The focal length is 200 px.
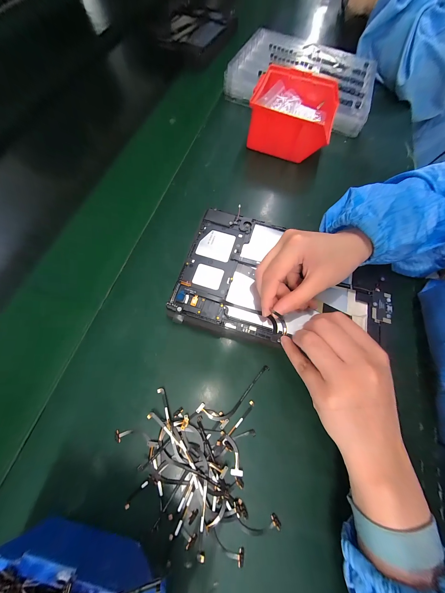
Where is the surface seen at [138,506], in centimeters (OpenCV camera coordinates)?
(-7.6, 18.9, 17.6)

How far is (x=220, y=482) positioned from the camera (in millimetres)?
184

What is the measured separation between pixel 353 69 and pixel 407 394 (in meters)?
0.63

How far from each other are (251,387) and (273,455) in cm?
6.4

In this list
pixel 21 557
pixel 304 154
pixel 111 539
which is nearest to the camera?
pixel 21 557

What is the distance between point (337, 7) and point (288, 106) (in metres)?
0.82

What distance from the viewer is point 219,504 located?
0.587 ft

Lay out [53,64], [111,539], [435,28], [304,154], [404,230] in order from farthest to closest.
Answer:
[53,64], [435,28], [304,154], [404,230], [111,539]

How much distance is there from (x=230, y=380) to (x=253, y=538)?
5.09 inches

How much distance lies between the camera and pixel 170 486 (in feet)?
0.60

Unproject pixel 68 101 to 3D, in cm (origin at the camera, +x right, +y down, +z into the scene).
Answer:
(-50.0, -63.0, 63.6)

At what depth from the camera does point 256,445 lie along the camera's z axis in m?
0.20

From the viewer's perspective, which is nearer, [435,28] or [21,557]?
[21,557]

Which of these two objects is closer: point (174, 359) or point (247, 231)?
point (174, 359)

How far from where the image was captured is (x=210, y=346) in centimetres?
23.6

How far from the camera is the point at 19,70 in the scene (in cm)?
53.5

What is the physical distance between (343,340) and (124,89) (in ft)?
3.19

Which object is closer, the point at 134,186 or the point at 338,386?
the point at 338,386

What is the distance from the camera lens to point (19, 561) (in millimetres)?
120

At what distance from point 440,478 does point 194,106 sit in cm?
68.0

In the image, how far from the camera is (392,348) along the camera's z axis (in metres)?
0.25

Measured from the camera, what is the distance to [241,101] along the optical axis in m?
0.40

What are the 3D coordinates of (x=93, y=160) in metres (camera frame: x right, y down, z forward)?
(-0.555, -0.588, 0.847)
